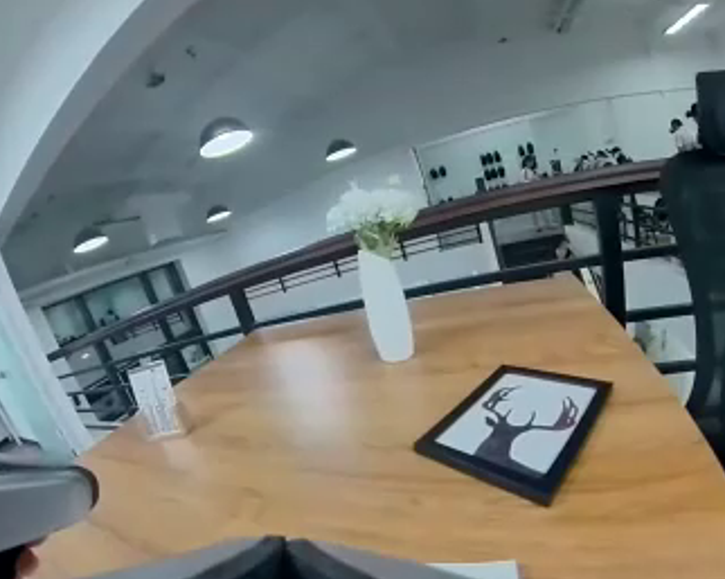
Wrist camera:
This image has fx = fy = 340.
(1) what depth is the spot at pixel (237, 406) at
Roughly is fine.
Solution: approximately 23 in
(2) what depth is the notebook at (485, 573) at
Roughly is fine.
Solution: approximately 8 in
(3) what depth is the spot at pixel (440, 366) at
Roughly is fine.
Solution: approximately 22 in
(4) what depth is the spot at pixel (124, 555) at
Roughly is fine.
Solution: approximately 10 in
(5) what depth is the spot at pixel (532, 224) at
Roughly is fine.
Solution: approximately 232 in
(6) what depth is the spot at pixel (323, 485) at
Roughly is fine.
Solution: approximately 13 in
